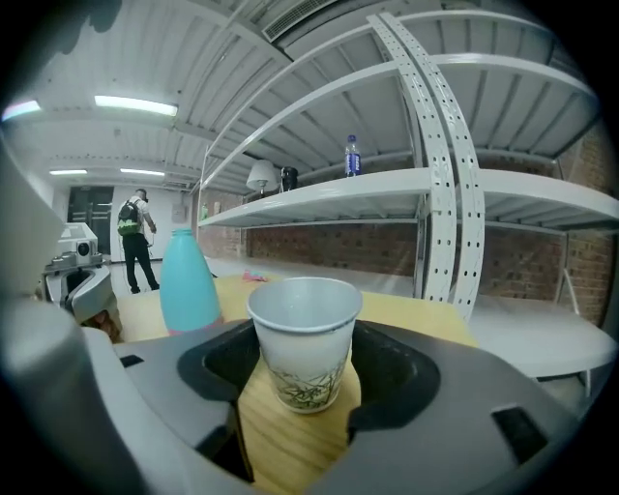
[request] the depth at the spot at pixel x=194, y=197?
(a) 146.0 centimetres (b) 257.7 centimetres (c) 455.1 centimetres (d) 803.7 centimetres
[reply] (c)
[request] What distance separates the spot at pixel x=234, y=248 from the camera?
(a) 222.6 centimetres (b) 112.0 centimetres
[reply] (a)
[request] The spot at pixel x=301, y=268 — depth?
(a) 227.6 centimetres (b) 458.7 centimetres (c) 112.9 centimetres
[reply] (c)
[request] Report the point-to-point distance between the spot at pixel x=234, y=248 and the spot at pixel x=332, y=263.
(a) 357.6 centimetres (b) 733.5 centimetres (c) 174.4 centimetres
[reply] (c)
